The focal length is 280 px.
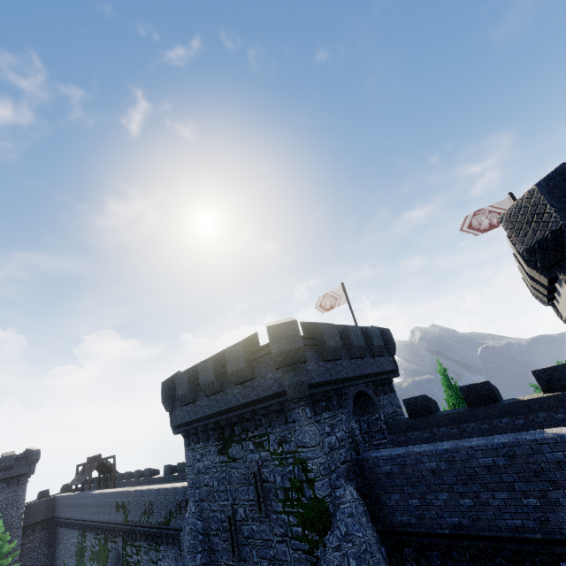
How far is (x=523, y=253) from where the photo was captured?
754cm

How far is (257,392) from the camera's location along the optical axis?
42.2 ft

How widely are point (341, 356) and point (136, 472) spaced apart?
117 feet

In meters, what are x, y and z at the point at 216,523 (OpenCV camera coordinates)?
(-3.32, 11.99, 14.08)

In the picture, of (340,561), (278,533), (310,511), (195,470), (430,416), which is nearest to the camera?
(340,561)

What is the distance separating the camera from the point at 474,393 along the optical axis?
13562 millimetres

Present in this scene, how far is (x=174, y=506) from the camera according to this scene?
834 inches

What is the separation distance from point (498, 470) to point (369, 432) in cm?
734

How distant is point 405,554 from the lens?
11219 mm

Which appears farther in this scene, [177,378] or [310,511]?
[177,378]

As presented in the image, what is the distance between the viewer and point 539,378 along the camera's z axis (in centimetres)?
1213

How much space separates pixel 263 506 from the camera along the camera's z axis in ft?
39.8

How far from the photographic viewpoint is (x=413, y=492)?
431 inches

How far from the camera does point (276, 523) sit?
38.3ft

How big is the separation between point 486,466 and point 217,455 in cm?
1195

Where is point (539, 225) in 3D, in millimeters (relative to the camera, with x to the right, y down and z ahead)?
(6305, -1405, 6969)

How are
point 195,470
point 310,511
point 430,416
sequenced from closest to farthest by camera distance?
point 310,511 → point 430,416 → point 195,470

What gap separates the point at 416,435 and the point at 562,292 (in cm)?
925

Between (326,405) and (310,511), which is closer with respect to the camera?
(310,511)

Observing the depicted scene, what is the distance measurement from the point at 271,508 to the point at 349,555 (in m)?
3.60

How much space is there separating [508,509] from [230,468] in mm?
11154

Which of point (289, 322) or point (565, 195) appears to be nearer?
point (565, 195)

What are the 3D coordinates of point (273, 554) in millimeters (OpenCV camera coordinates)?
(-378, 11037, 11523)
